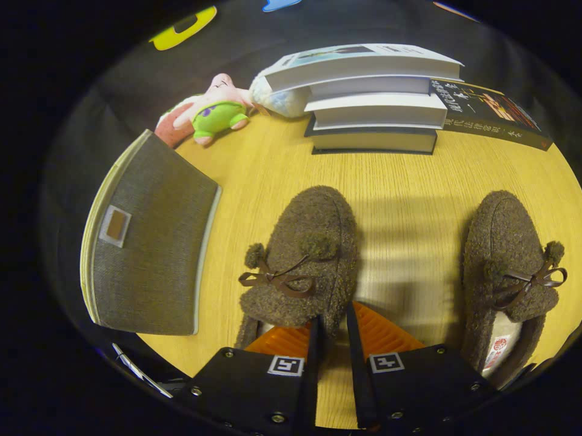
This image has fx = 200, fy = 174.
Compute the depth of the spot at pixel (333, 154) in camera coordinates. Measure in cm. 26 centimetres
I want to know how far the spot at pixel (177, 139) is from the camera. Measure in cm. 53 centimetres
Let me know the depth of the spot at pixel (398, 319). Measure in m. 0.14 metres
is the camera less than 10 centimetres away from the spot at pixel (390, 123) No
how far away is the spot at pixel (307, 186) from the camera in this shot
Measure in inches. 10 inches
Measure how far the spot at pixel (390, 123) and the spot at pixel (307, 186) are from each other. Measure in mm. 139 millimetres
